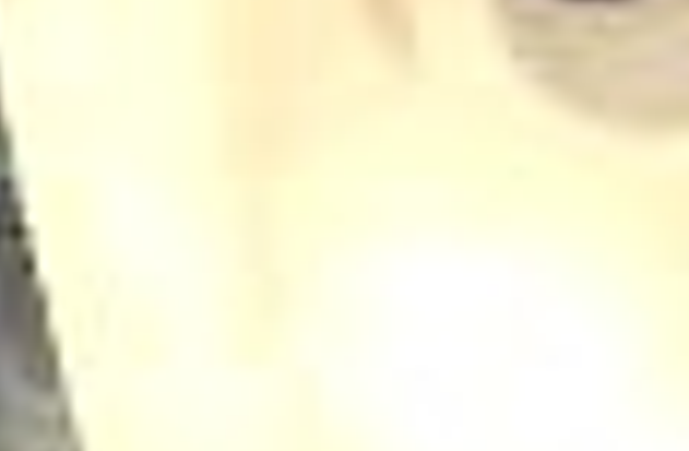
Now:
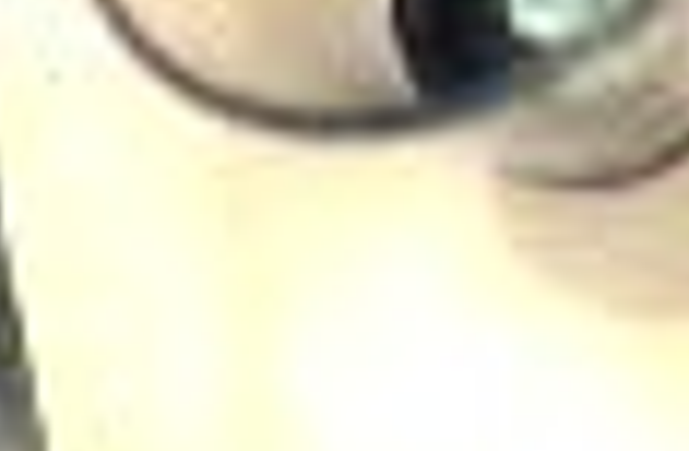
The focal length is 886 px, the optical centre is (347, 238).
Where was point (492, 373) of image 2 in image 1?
[507, 204]
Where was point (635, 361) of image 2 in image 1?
[652, 183]
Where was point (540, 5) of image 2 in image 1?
out of view
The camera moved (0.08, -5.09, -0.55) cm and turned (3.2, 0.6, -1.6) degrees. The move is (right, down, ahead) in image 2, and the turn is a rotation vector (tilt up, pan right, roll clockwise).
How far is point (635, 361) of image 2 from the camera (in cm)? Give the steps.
Same point in image 1: (652, 183)
Lens distortion: too large to triangulate
Estimated depth: about 35.5 cm
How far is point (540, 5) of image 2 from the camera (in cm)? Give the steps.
Same point in image 1: out of view, so can't triangulate
Estimated depth: about 28.2 cm
